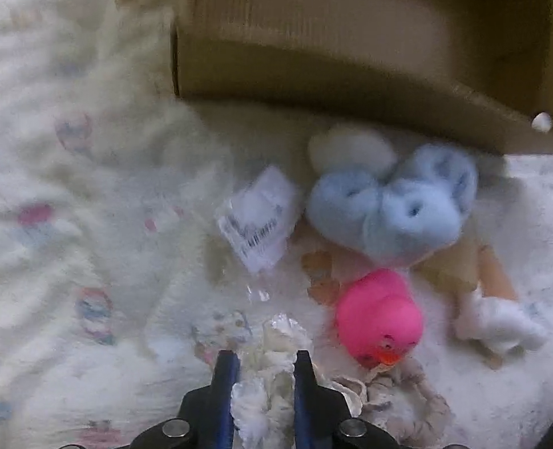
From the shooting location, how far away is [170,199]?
0.552 feet

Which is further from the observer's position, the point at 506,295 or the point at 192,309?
the point at 506,295

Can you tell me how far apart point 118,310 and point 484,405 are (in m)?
0.206

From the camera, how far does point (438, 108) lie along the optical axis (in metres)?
0.174

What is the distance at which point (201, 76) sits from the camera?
15.8cm

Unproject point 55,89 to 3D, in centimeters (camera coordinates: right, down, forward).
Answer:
(-12.8, -8.5, 16.8)

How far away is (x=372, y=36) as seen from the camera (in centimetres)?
23.4

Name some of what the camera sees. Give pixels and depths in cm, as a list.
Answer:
- cardboard box (359, 23): 23.1 cm
- white plush (350, 146): 16.9 cm

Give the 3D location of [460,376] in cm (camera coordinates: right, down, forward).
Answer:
(10.8, 8.4, 16.9)

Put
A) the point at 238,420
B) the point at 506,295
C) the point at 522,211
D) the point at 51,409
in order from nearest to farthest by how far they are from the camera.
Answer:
1. the point at 238,420
2. the point at 51,409
3. the point at 506,295
4. the point at 522,211

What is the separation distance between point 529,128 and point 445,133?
0.221ft

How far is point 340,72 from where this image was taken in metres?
0.145

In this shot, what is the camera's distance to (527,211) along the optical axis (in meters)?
0.234

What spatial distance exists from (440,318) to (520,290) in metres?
0.082

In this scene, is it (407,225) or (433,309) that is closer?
(407,225)

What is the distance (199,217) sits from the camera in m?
0.171

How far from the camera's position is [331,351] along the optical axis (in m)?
0.169

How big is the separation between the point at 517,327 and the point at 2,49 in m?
0.375
